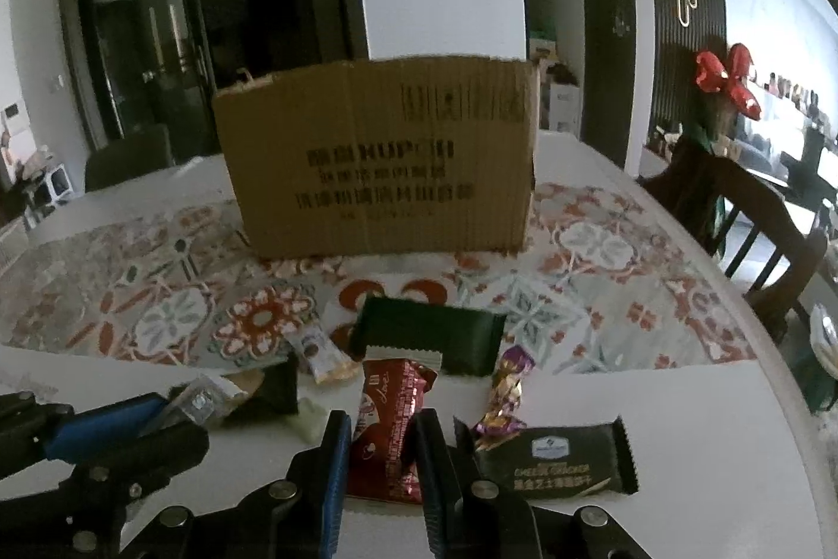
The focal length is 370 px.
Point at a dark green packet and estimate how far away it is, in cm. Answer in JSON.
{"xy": [426, 334], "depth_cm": 21.2}
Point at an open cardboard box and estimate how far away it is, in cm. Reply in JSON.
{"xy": [378, 162], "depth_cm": 23.9}
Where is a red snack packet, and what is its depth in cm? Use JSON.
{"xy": [389, 424], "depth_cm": 11.4}
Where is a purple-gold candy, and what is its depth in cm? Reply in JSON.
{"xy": [504, 394], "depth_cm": 16.5}
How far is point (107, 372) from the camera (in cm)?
22.6
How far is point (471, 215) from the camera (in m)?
0.26
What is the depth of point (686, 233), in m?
0.29
